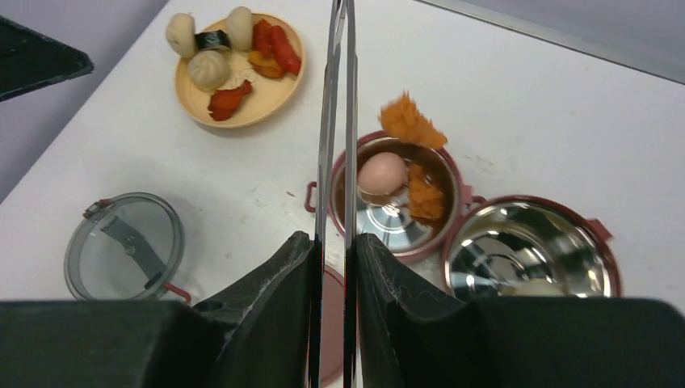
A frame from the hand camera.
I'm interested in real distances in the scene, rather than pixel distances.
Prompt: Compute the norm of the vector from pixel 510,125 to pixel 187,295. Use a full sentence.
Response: The straight-line distance between pixel 510,125 and pixel 187,295 is 44.9 cm.

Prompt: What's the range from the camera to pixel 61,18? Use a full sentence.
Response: Relative to the camera, pixel 61,18 sits at a depth of 50.3 cm.

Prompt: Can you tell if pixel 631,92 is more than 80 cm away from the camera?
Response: nope

